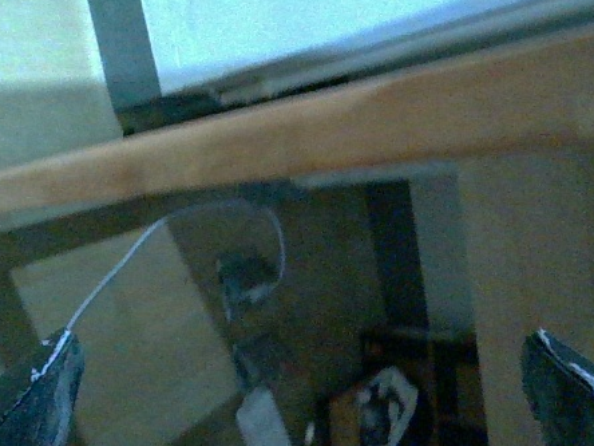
what depth is the spot at pixel column 228, row 15 at
Answer in cm. Just the number.
Answer:
60.0
From where the camera sits, does the spot at pixel column 380, row 48 lie nearer than the spot at pixel column 254, row 302? Return a boolean.
Answer:
true
How far is the spot at pixel column 210, row 324 from me, looking through this camera? Answer in cm. Just the number.
Answer:
90.9
Give me the range from the camera to the spot at pixel column 288, row 377. Answer in cm. Just the number.
Answer:
108.7
The spot at pixel column 46, row 55: more than 170 cm from the lens or not? Return a boolean.
Answer:
false
In this picture, how far from the camera is the spot at pixel column 335, row 413? Answer in cm. Just the number.
Answer:
116.2
